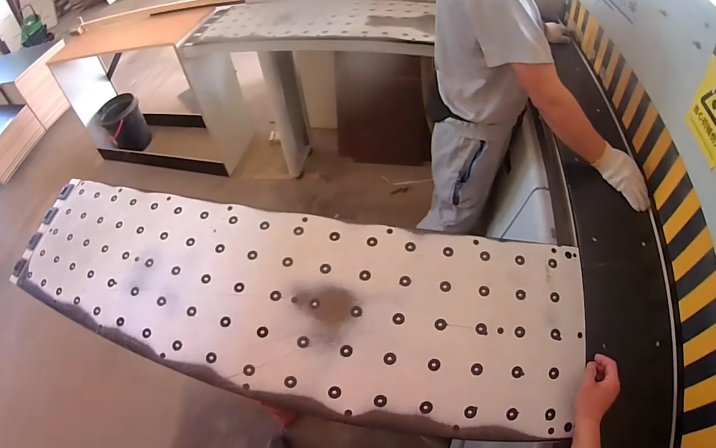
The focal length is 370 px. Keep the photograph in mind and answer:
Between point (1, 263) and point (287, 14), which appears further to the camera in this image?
point (1, 263)

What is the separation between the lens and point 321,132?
2140mm

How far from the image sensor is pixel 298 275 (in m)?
0.701

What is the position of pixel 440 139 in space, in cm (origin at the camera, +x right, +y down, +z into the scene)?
(27.2, -26.5, 115.2)

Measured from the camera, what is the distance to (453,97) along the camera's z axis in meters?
1.013

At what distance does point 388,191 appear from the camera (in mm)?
2101

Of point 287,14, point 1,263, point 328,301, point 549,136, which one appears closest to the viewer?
point 328,301

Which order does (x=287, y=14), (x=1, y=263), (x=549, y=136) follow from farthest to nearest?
(x=1, y=263), (x=287, y=14), (x=549, y=136)

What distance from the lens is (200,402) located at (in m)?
1.446

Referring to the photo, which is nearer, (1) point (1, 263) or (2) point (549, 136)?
(2) point (549, 136)

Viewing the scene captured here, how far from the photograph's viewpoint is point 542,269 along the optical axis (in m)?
0.686

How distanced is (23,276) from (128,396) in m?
1.113

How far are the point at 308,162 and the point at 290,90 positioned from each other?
499mm

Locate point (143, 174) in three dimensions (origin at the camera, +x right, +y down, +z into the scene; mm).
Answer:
(-1436, -318, 2161)

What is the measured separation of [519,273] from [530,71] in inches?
17.01

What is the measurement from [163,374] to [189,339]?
3.892ft

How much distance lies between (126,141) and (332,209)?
5.093 feet

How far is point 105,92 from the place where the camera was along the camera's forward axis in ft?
6.990

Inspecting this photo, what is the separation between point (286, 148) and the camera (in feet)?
6.144

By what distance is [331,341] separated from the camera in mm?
625

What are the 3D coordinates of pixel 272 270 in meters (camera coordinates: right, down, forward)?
(-0.166, 0.094, 0.710)

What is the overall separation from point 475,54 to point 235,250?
28.06 inches
